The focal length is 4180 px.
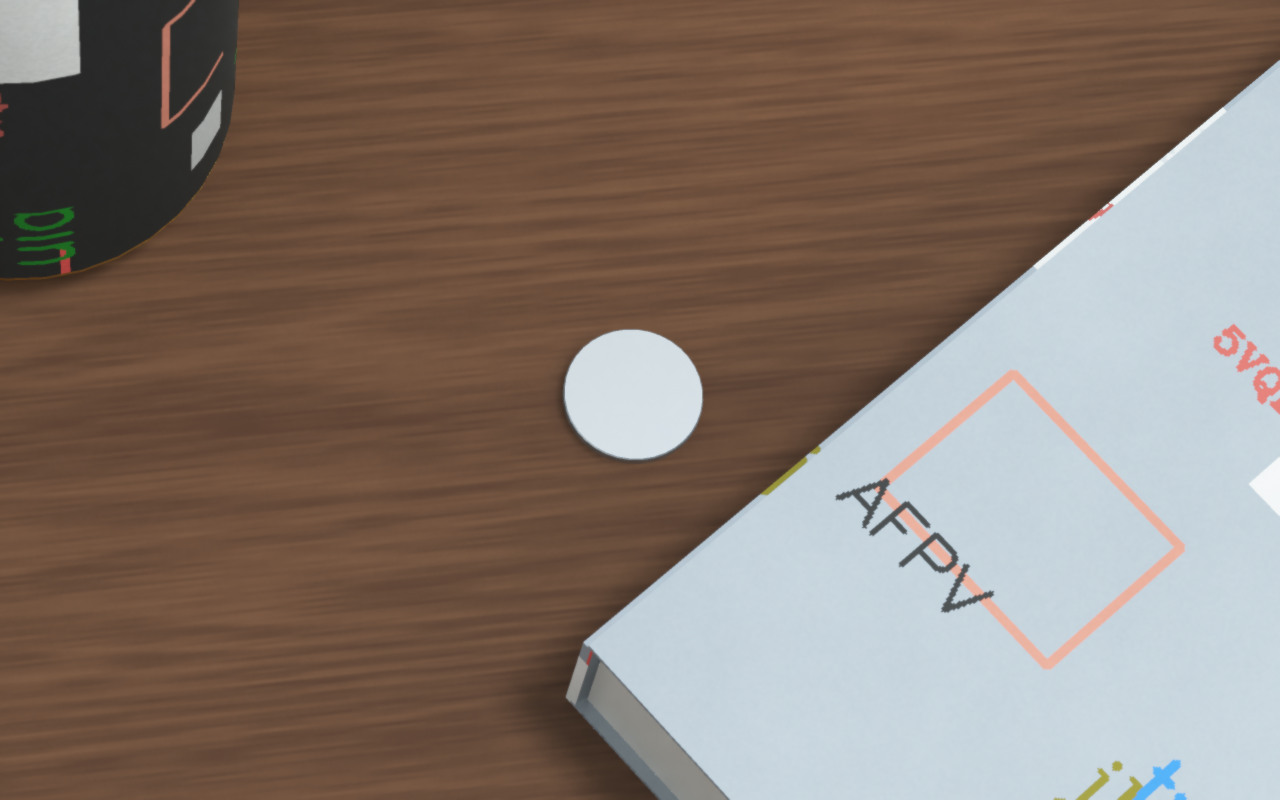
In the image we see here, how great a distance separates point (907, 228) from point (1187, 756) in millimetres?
103

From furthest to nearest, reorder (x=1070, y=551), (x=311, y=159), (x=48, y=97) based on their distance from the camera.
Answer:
(x=311, y=159) > (x=1070, y=551) > (x=48, y=97)

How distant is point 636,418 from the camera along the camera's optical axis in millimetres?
639

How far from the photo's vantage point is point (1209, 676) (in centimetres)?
60.6

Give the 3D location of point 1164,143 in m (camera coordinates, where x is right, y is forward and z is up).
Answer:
(0.084, 0.668, 0.041)

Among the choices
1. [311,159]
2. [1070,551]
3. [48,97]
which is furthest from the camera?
[311,159]

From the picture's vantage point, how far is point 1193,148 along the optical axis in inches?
25.06

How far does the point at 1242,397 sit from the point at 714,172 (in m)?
0.092

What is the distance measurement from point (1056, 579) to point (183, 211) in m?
0.147

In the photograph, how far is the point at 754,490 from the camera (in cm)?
63.9

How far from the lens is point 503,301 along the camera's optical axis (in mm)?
646

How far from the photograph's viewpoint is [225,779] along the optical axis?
614mm

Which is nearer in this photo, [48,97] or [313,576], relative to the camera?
[48,97]

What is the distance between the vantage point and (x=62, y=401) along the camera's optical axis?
2.073ft

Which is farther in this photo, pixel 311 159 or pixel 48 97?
pixel 311 159

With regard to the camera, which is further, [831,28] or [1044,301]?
[831,28]

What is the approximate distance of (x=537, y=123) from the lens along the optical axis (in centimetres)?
65.7

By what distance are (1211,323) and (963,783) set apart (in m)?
0.083

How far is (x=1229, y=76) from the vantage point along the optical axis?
0.674 metres

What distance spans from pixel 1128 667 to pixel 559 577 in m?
0.087

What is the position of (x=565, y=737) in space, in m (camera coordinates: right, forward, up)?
(-0.011, 0.622, -0.050)

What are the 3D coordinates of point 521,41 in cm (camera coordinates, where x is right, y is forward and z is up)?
(-1.9, 66.2, 5.7)

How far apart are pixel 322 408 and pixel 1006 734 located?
11.7 centimetres
